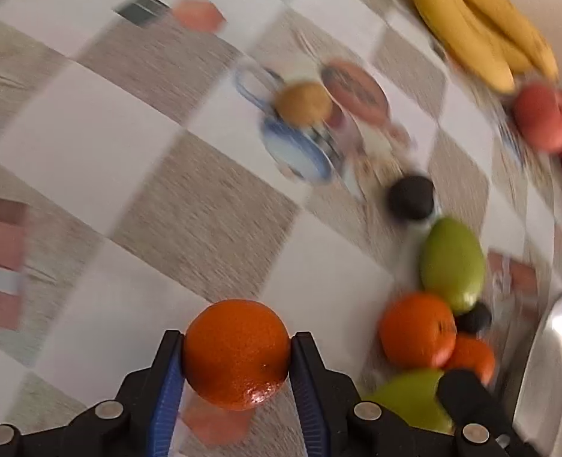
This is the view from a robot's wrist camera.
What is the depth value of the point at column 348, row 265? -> 18.4 centimeters
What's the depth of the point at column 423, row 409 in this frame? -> 13.8 centimeters
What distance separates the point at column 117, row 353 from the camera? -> 12.6 centimeters
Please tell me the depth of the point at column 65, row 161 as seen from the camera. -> 13.3 centimeters
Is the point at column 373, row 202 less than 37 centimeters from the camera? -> Yes
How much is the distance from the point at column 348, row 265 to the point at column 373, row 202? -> 4.2 centimeters
